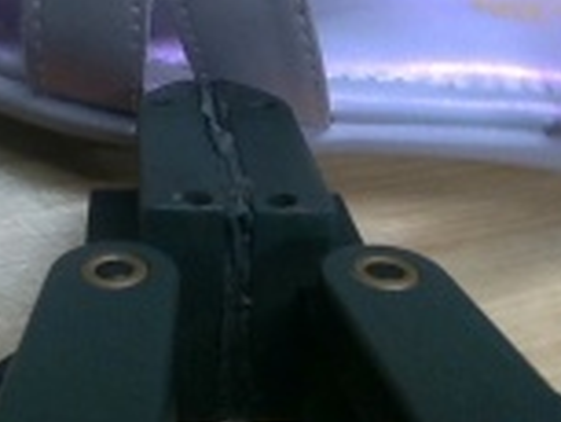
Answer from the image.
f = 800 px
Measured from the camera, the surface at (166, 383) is 62 millimeters away.
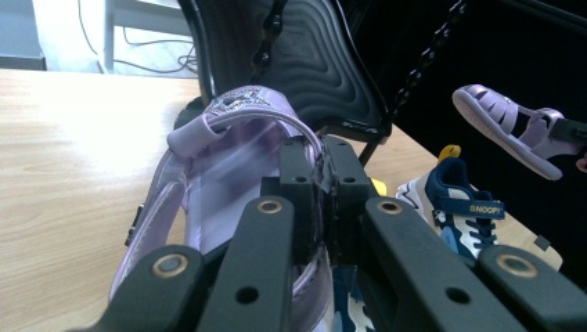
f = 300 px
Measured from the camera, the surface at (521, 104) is 1081 millimeters away.
